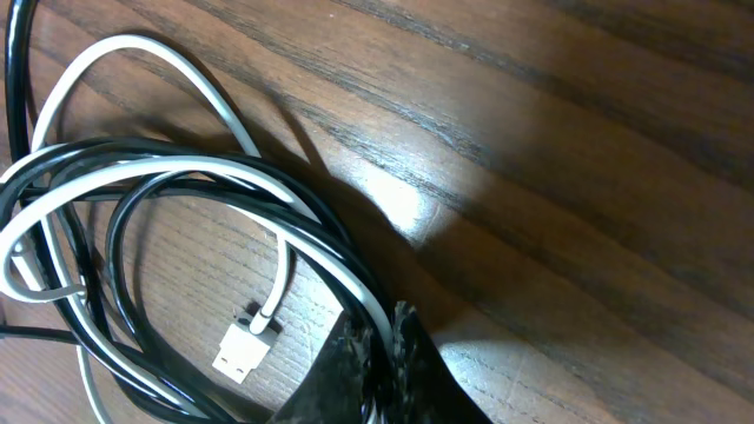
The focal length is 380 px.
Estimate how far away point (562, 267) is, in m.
0.08
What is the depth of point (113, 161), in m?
0.10
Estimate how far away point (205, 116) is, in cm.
9.8
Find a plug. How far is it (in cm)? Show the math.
Location: (244, 346)
Edge pixels: (224, 336), (260, 360)
Size in the image = sqrt((260 - 224)^2 + (360 - 336)^2) = 43 px
Actual size ≈ 1.4 cm
Distance = focal length * actual size / size in the image = 380 * 1.4 / 43 = 12.4 cm
